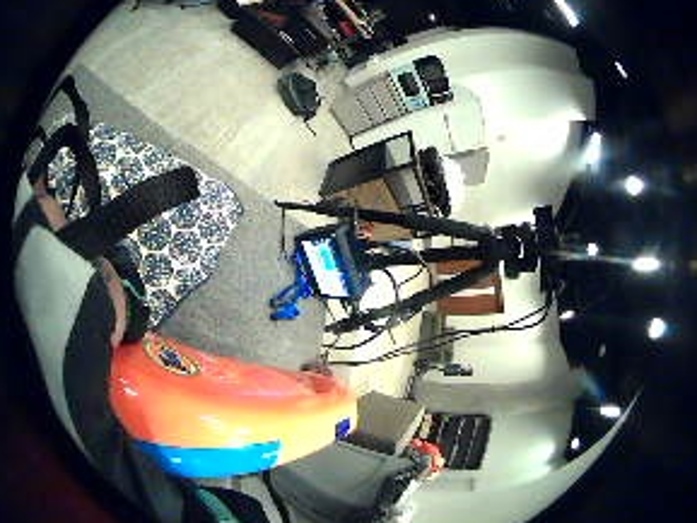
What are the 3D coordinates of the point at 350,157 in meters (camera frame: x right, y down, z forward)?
(0.023, -0.761, 1.215)

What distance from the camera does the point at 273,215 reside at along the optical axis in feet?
0.97

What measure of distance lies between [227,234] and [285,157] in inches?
37.80

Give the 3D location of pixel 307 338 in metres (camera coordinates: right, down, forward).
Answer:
(-0.079, 0.153, 0.339)

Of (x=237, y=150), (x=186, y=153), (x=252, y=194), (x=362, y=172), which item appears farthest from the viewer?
(x=362, y=172)

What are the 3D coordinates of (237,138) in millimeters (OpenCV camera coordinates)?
(-550, -608, 688)

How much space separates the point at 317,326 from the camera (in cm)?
36.5

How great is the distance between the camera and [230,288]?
0.23 metres

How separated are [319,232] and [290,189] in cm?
81.3

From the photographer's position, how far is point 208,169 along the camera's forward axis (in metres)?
0.19

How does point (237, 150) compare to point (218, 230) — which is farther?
point (237, 150)

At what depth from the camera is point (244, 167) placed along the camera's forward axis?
728mm

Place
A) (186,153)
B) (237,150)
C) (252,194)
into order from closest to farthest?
(186,153), (252,194), (237,150)

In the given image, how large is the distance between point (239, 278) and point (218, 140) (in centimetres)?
81.4

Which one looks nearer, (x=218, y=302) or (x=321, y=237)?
(x=218, y=302)

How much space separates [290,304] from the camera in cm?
30.1

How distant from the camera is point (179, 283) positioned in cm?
15.7

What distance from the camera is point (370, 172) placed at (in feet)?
3.43

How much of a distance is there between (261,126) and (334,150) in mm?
696

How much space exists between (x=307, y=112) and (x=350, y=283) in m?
1.32

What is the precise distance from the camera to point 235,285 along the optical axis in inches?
9.18

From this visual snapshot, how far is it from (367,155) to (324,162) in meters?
0.34
